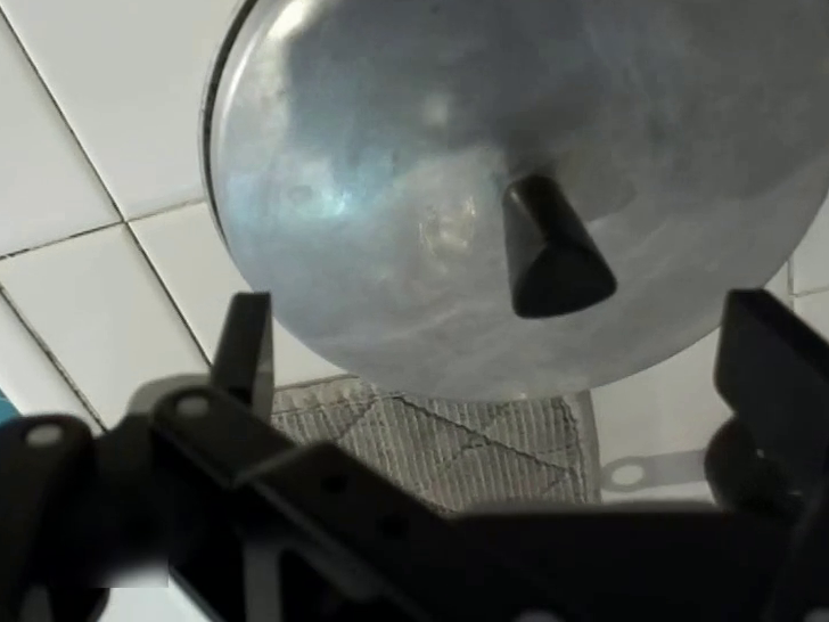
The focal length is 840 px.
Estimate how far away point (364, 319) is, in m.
0.23
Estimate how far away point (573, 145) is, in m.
0.19
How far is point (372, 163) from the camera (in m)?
0.20
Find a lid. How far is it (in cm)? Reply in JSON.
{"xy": [533, 96], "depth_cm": 18.7}
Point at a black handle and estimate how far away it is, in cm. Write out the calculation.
Position in the image: (563, 281)
Edge pixels: (507, 250), (591, 240)
Span in the image = √((591 − 507)² + (250 − 240)²) = 85 px
Physical span ≈ 1.7 cm
Depth = focal length × physical span ÷ span in the image = 840 × 1.7 ÷ 85 = 16.8 cm
